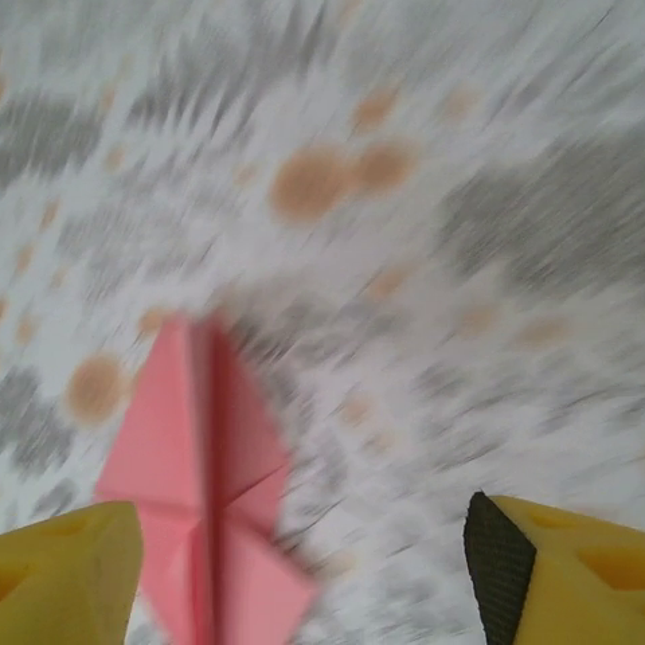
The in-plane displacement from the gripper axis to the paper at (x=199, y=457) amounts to 4.8 cm to the left and 9.1 cm down.
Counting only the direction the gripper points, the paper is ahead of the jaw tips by 12.8 cm.
